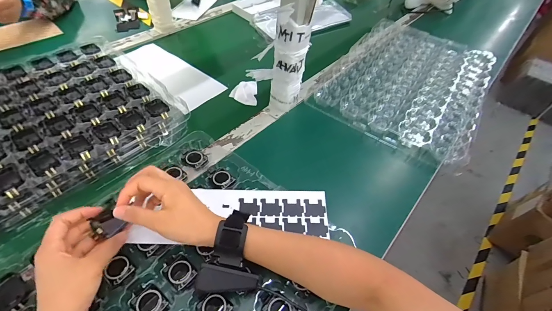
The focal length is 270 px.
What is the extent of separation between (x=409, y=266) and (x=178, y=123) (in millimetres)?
1141

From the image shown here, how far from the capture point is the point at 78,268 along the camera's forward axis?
0.28 m

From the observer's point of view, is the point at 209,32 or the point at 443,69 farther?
the point at 209,32

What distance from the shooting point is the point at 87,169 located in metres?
0.43

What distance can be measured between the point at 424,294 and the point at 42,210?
0.51 metres

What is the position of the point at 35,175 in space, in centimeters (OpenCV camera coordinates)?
(-33.9, 2.9, 38.6)

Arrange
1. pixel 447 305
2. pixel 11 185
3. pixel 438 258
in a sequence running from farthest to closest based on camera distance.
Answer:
pixel 438 258
pixel 11 185
pixel 447 305

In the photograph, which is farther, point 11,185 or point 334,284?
point 11,185

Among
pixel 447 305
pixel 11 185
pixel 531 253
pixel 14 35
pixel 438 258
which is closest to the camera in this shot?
pixel 447 305

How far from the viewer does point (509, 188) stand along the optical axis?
166.7 centimetres

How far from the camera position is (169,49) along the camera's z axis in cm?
77.6

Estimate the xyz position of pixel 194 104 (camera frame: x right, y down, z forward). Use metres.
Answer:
(-0.181, -0.112, 0.606)

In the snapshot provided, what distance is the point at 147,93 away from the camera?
20.29 inches

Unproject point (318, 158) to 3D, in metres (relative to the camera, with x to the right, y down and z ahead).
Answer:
(0.099, 0.007, 0.643)

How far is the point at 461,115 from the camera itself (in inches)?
24.12

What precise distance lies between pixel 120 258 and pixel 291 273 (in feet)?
0.73

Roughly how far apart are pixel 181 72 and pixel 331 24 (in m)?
0.49

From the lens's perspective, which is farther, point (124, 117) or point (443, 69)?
point (443, 69)

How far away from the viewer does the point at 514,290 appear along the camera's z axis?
0.99m

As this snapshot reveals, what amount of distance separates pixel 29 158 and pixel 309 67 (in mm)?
967

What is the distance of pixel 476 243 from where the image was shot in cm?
132.0

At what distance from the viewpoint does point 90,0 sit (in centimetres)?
103.4

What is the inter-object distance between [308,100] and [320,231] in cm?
31.1
